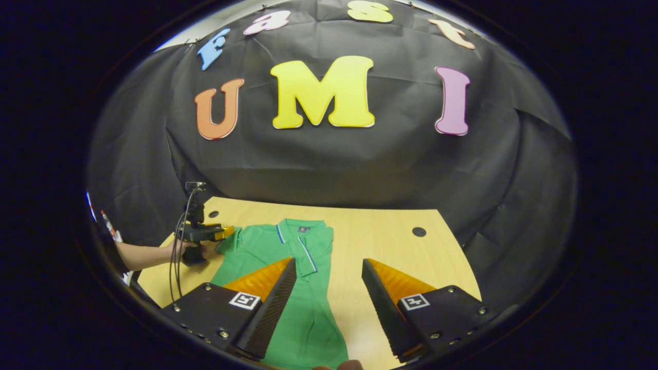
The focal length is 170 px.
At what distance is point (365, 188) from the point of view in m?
0.615

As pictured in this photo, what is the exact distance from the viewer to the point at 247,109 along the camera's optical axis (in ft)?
1.631

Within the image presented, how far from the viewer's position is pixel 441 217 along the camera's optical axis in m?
0.564

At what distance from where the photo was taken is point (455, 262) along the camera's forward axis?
0.349 meters

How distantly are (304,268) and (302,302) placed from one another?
0.107 meters

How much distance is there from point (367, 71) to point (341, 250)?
653mm

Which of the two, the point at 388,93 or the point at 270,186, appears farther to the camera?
the point at 270,186

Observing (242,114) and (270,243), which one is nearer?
(270,243)

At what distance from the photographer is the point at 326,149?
545mm

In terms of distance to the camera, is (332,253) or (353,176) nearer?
(332,253)

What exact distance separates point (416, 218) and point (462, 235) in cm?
41.1

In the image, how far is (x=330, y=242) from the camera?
477 millimetres

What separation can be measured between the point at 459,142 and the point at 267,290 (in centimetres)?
69.0

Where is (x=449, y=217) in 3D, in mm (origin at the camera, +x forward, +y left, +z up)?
(623, -563, -148)

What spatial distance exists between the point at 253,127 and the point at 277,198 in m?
0.347

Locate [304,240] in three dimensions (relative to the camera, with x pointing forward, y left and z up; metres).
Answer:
(0.479, 0.078, -0.176)

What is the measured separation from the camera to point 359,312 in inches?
10.52

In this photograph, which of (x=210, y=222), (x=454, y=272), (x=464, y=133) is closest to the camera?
(x=454, y=272)

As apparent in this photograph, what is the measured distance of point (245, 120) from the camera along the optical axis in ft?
1.701

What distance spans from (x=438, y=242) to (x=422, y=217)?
16.0 cm

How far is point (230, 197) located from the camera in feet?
2.377

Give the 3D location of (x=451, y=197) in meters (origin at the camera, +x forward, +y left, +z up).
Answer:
(0.570, -0.518, -0.035)

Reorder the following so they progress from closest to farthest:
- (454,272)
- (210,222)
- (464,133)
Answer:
(454,272), (464,133), (210,222)
